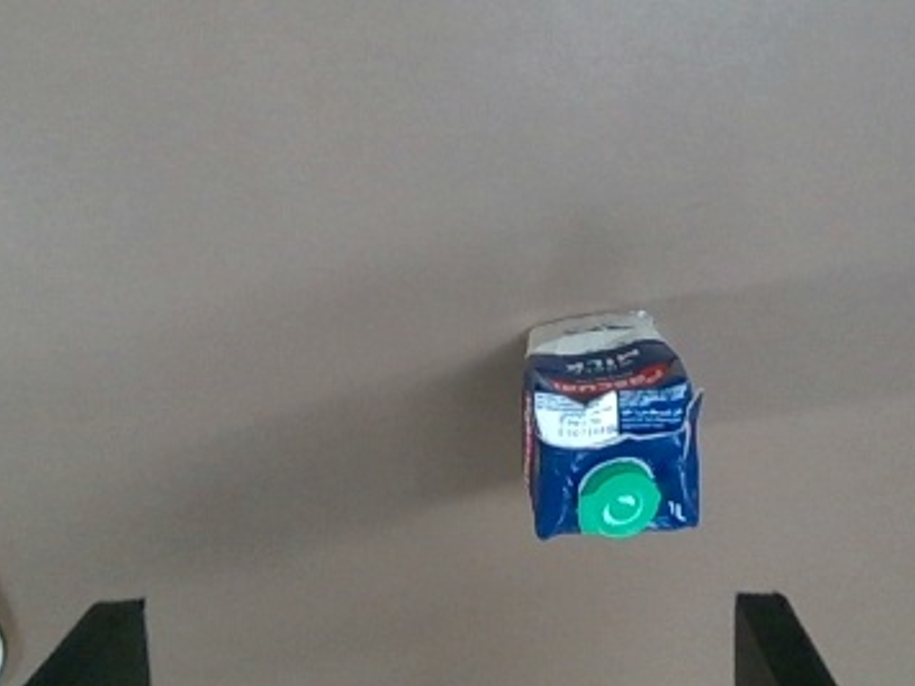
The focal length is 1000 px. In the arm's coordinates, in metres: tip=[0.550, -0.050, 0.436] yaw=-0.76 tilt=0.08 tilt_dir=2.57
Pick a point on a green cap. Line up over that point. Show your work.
Green cap: pixel (618, 504)
Spot straight below the gripper: (540, 254)
Error right in the picture ≈ 0.038 m
Error up in the picture ≈ -0.077 m
Picture right, in the arm's axes = (cos(yaw), sin(yaw)) = (cos(-0.76), sin(-0.76)) = (0.725, -0.689)
Picture up, in the arm's axes = (-sin(yaw), cos(yaw)) = (0.689, 0.725)
Move = error right × picture right + error up × picture up = 0.038 × (0.725, -0.689) + (-0.077) × (0.689, 0.725) = (-0.026, -0.082) m
Goal = tip + move = (0.550, -0.050) + (-0.026, -0.082) = (0.524, -0.132) m
Distance to move = √((-0.026)² + (-0.082)²) = 0.086 m
Lined up already (within 0.02 m)? 0.086 ≥ 0.02, so no
